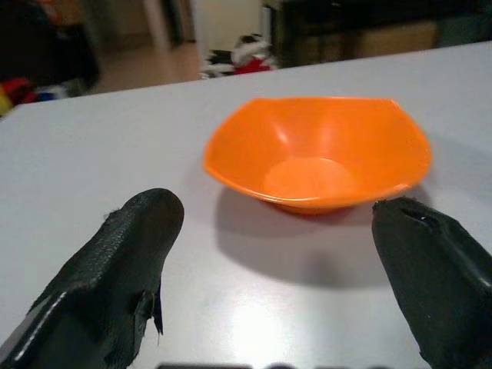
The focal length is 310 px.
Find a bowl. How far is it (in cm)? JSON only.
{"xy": [319, 151], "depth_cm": 35.2}
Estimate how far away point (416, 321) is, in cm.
8.3
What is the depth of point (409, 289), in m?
0.083
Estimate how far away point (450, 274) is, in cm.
6.7
